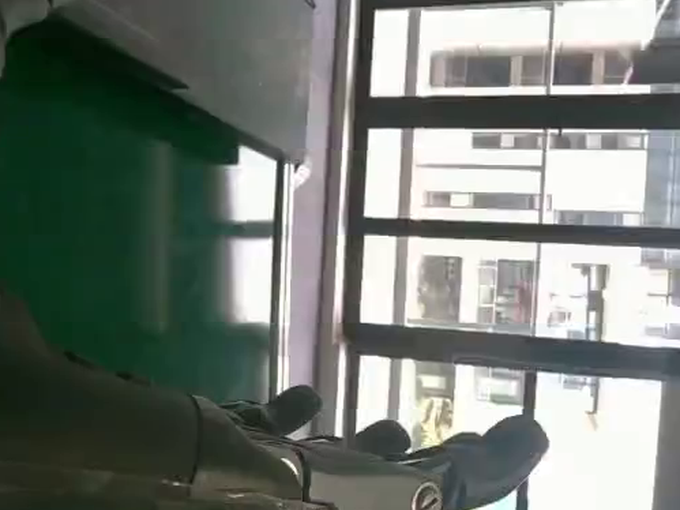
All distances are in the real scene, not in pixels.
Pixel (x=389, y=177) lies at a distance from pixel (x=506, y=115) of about 1.8 ft.
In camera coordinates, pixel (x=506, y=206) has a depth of 7.8 ft.
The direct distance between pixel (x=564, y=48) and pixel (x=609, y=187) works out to 1.9 ft.
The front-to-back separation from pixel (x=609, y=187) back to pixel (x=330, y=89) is 1.3 ft.
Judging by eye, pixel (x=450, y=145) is 8.1 ft from the camera.
